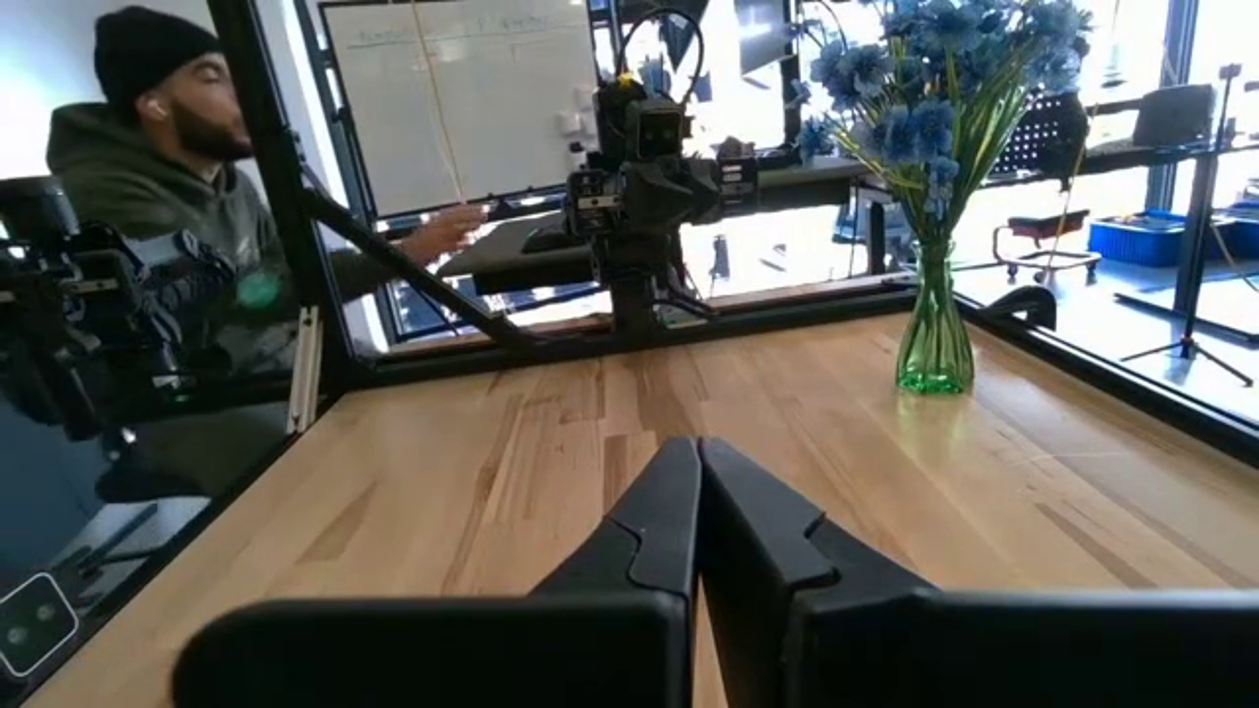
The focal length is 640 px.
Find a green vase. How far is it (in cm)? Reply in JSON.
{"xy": [933, 362], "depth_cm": 54.2}
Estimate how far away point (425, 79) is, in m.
2.872
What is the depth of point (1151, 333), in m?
2.654
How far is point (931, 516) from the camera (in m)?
0.392
